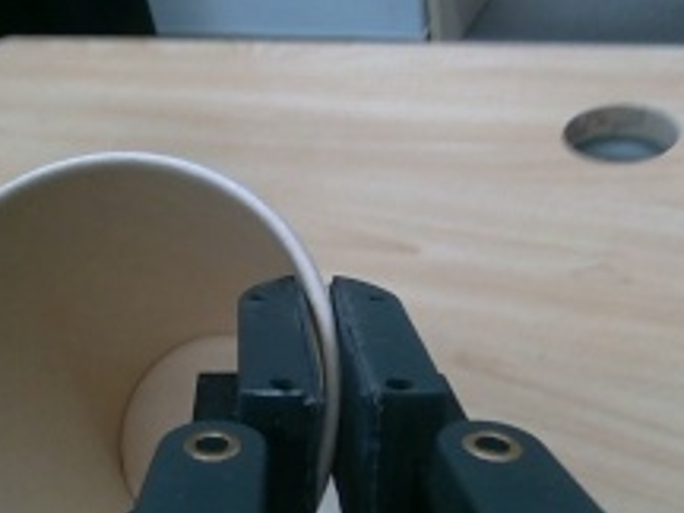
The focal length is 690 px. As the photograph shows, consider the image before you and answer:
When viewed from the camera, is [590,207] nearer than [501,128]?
Yes

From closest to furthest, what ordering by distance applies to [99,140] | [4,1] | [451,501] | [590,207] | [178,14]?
[451,501] → [590,207] → [99,140] → [4,1] → [178,14]

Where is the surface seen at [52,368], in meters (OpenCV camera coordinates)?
(-0.072, 0.028, 0.163)

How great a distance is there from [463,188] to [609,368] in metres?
0.120

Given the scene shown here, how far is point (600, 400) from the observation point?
242 millimetres

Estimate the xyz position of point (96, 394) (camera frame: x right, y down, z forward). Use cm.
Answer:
(-6.5, 3.7, 17.6)

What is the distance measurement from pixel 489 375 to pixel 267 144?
206 millimetres

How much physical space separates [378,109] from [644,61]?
142 mm

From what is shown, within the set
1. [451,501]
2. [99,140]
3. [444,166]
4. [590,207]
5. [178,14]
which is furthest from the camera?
[178,14]

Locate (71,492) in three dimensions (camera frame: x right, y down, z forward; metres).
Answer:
(-0.068, 0.059, 0.163)

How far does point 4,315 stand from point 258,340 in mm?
91

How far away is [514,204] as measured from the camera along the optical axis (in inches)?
12.77

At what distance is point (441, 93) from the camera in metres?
0.409

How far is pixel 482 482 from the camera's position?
64mm

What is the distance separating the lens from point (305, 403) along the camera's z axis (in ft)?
0.247

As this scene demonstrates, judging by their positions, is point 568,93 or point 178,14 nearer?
point 568,93

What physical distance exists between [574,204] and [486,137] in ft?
0.226

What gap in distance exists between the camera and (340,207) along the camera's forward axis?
0.345m

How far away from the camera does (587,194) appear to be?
321 millimetres

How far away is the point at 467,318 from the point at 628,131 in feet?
0.475

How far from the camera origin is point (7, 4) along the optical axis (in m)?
1.496

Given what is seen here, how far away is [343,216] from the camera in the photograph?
1.112 ft

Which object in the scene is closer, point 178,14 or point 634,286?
point 634,286
